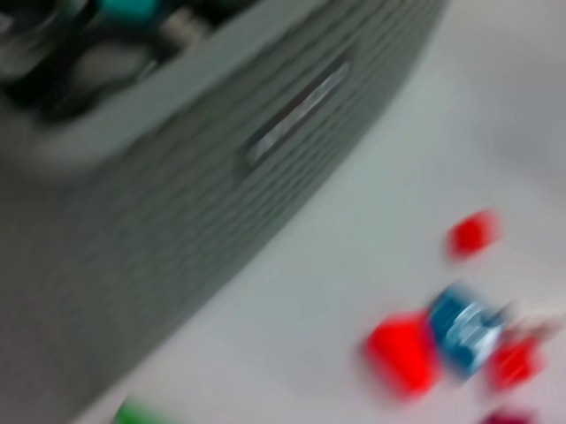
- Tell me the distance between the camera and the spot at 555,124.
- 33.7 centimetres.
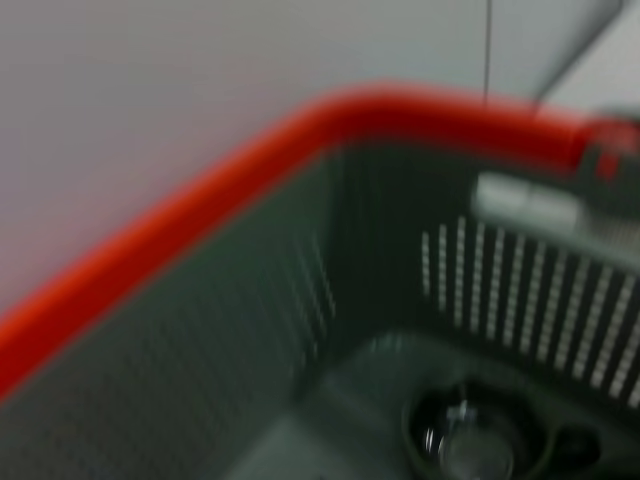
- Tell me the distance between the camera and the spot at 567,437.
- 33.1 centimetres.
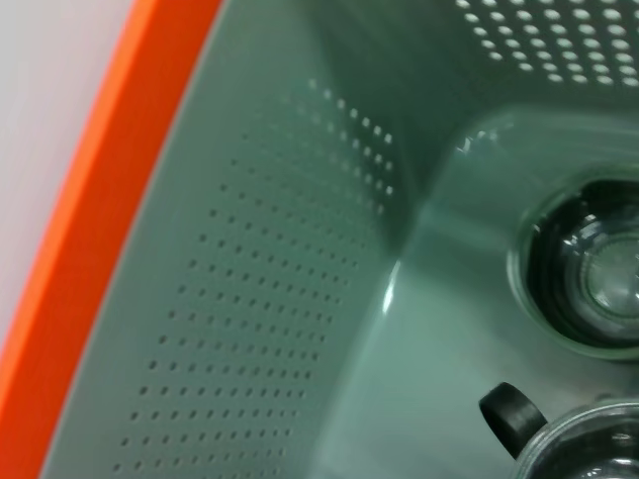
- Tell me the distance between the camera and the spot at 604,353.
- 25.1 centimetres.
